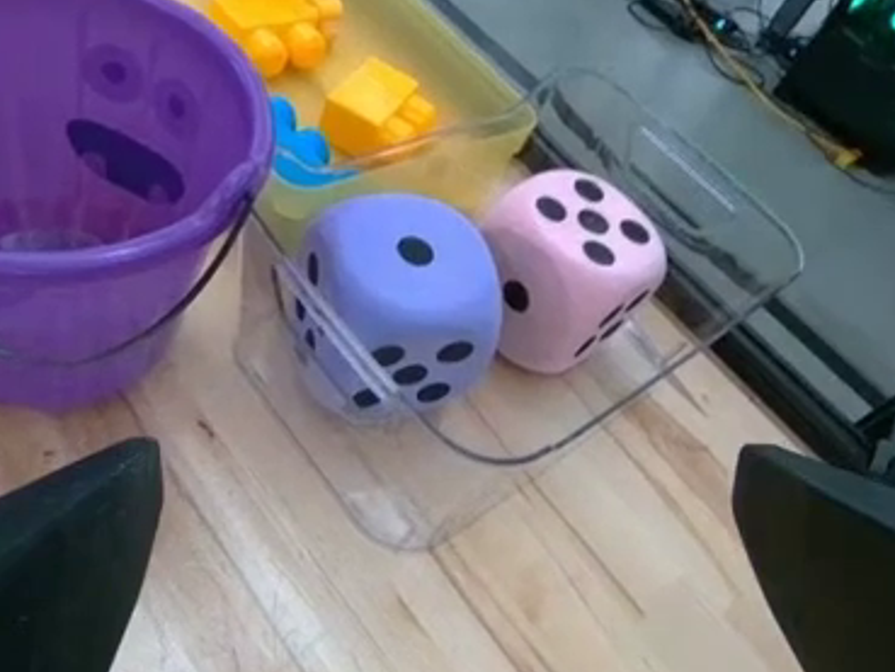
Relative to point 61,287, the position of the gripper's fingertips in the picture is lower.
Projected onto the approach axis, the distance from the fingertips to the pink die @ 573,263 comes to 10.7 inches.
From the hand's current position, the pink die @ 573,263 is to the right.
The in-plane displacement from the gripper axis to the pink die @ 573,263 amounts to 3.2 inches to the right and 1.7 inches down.
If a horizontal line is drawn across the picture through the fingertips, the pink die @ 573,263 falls above it.
